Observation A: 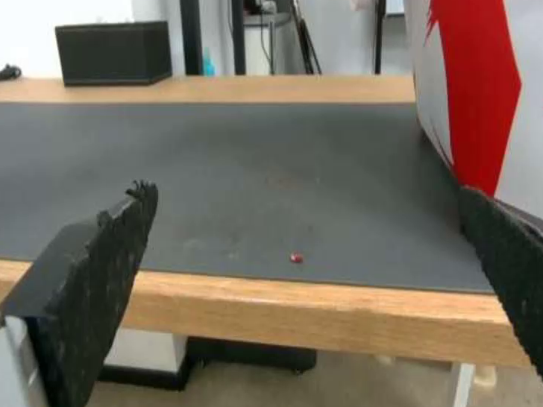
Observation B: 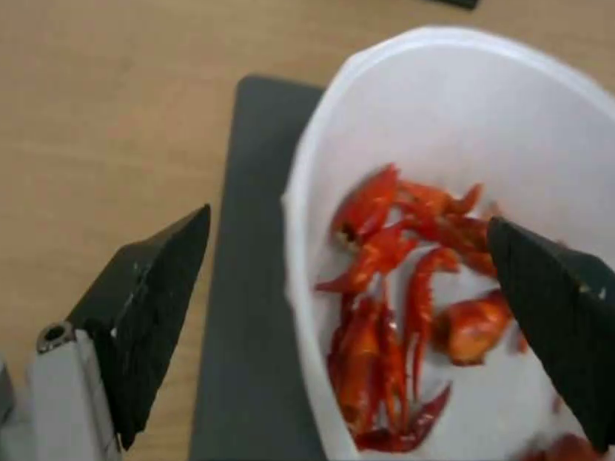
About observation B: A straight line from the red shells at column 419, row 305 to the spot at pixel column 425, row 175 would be 74 mm long.
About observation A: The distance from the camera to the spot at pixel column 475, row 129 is 225 mm.
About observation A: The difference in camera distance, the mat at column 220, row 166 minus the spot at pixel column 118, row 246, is 282 mm.
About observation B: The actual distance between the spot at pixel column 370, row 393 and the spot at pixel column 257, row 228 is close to 119 mm.
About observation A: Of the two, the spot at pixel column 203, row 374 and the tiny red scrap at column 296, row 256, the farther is the spot at pixel column 203, row 374.
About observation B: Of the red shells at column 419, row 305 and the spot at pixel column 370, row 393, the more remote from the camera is the red shells at column 419, row 305.
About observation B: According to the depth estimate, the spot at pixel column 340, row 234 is 237 mm from the camera.
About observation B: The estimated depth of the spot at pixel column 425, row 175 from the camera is 255 mm.
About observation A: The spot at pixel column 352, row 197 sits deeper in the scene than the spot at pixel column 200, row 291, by 84 mm.
